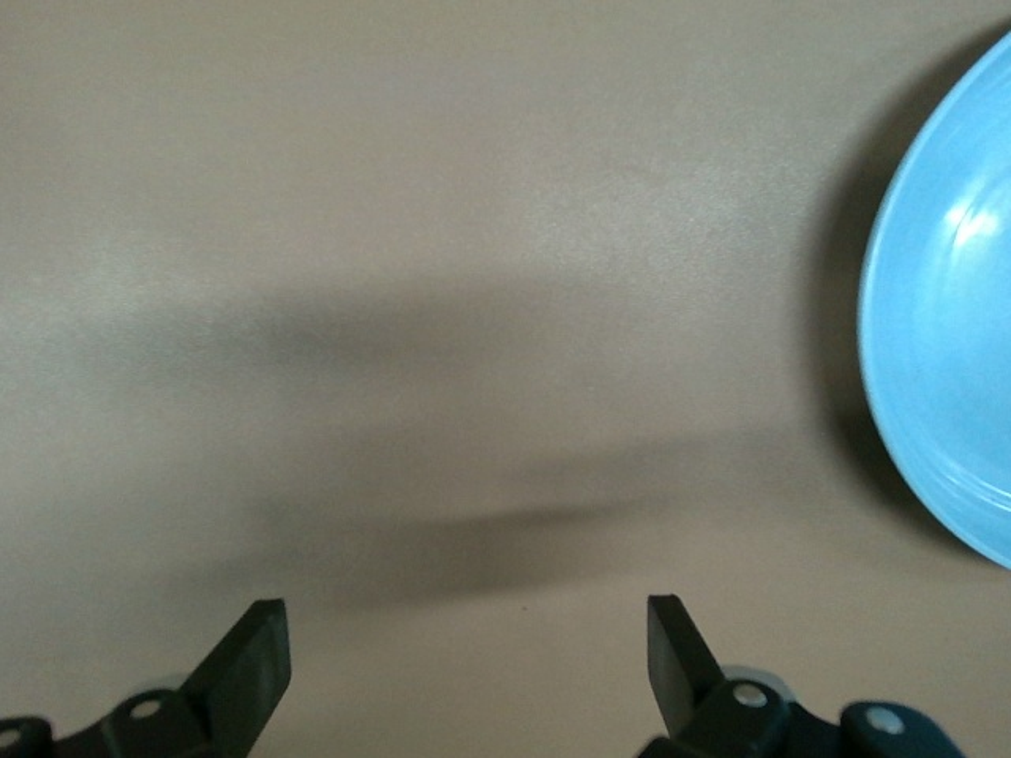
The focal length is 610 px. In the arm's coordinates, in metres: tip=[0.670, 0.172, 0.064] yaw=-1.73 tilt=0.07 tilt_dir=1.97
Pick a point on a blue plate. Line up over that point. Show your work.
Blue plate: at (935, 288)
Where the gripper would land: (489, 513)
Gap right in the picture: about 0.151 m
Gap up in the picture: about 0.081 m
Picture right, in the arm's axes = (cos(yaw), sin(yaw)) = (cos(-1.73), sin(-1.73)) = (-0.159, -0.987)
Picture up, in the arm's axes = (-sin(yaw), cos(yaw)) = (0.987, -0.159)
Move = gap right * picture right + gap up * picture up = 0.151 * (-0.159, -0.987) + 0.081 * (0.987, -0.159) = (0.056, -0.162) m
Target = tip + move = (0.670, 0.172) + (0.056, -0.162) = (0.726, 0.010) m
Distance to move = sqrt(0.056^2 + (-0.162)^2) = 0.171 m
Lined up to begin with (within 0.02 m)? 0.171 >= 0.02, so no
